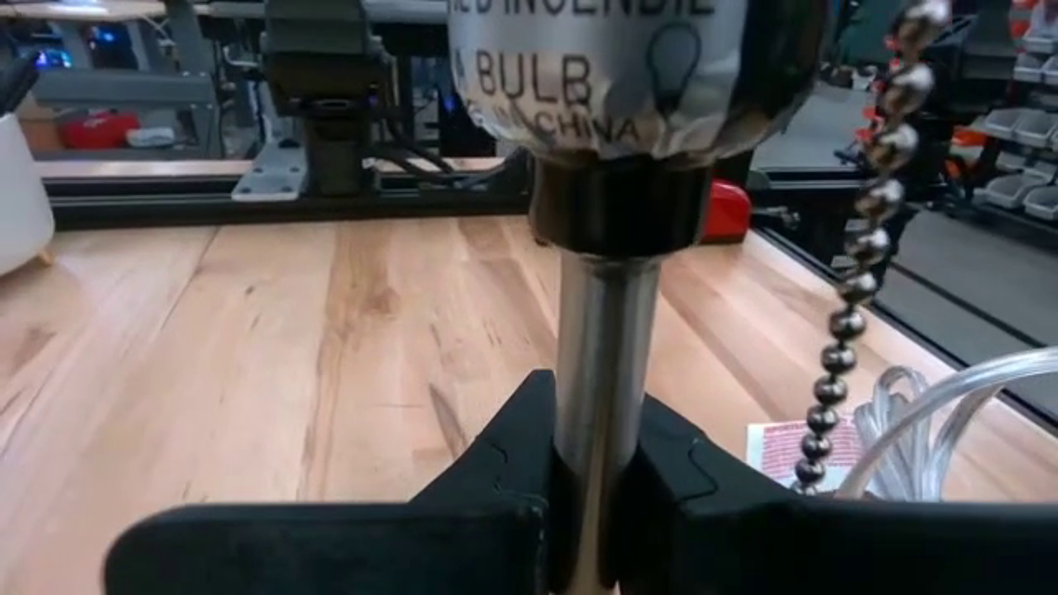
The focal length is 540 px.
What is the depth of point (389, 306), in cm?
34.3
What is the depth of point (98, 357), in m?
0.283
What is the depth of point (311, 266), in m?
0.386
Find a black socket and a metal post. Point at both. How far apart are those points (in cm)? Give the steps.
Black socket: at (619, 209), depth ≈ 5.8 cm
Metal post: at (607, 286), depth ≈ 6.3 cm
Difference across the image ≈ 0.8 cm
Depth difference = 6.3 - 5.8 = 0.5 cm
Distance = √(difference across the image² + depth difference²) = √(0.8² + 0.5²) = 0.9 cm
